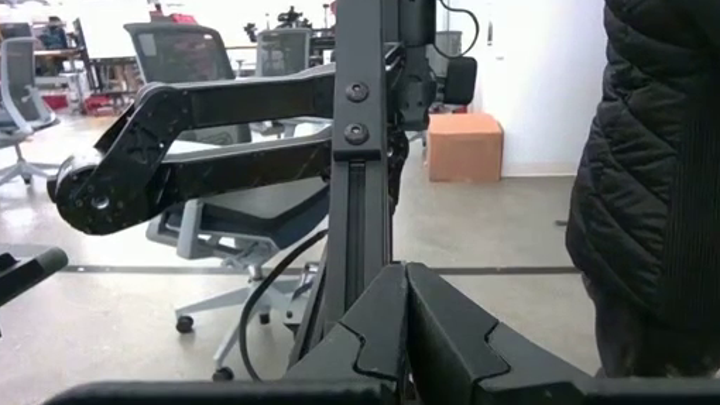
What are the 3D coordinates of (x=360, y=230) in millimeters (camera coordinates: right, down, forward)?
(0, 11, 176)

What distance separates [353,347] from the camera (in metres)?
0.065

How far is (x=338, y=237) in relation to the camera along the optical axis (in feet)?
0.577

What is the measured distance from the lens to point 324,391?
1.30 inches

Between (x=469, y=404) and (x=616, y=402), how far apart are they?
0.030 meters

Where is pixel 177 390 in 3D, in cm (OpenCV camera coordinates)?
(-1.4, 1.4, 3.4)

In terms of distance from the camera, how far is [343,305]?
6.88 inches

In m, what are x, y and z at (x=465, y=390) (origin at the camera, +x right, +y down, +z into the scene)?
(0.015, 0.026, 0.062)

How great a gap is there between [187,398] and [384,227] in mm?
143

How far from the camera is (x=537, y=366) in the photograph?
60 mm

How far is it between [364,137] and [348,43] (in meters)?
0.043

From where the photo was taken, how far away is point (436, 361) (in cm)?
7.6

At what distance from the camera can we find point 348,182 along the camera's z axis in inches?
7.20

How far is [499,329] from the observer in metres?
0.071

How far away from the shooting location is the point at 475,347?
6.5cm
